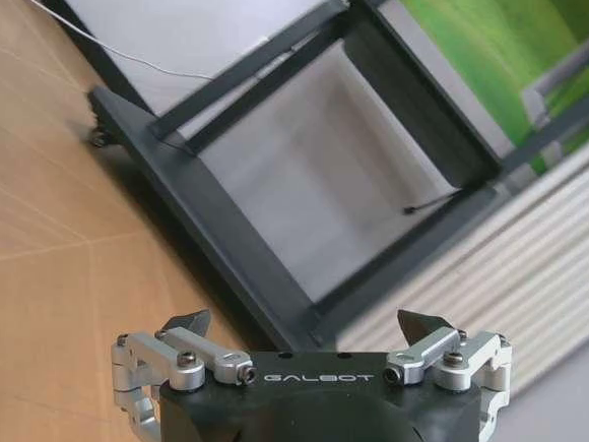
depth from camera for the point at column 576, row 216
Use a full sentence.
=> The estimated depth of the point at column 576, row 216 from the camera is 93.8 centimetres.
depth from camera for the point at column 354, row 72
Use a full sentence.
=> The estimated depth of the point at column 354, row 72 from the camera is 108.5 centimetres.
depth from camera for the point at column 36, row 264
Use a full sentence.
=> The estimated depth of the point at column 36, row 264 from the camera is 38.1 centimetres.
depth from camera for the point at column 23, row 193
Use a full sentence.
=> The estimated depth of the point at column 23, row 193 from the camera is 44.2 centimetres.
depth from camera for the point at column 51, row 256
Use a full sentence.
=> The estimated depth of the point at column 51, row 256 from the camera is 40.9 centimetres.
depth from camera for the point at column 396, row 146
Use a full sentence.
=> The estimated depth of the point at column 396, row 146 from the camera is 108.7 centimetres.
